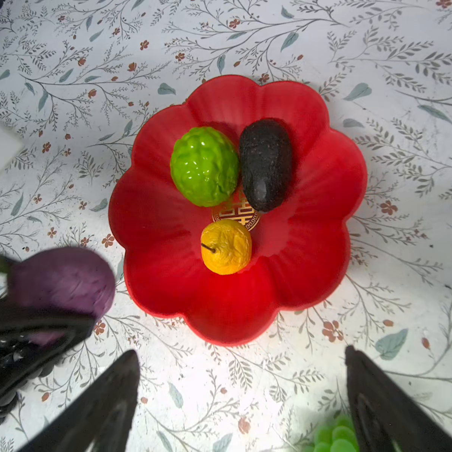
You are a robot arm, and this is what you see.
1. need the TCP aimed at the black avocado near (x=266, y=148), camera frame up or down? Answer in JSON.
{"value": "up"}
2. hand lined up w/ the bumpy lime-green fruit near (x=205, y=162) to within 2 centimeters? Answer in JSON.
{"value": false}
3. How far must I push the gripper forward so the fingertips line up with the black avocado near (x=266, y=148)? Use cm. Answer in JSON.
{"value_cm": 18.2}
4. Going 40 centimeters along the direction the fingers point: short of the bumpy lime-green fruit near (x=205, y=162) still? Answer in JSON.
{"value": false}
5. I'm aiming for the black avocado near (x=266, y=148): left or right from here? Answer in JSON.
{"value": "right"}
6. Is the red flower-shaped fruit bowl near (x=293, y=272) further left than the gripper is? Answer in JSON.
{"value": false}
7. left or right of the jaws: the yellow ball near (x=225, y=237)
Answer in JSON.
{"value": "left"}
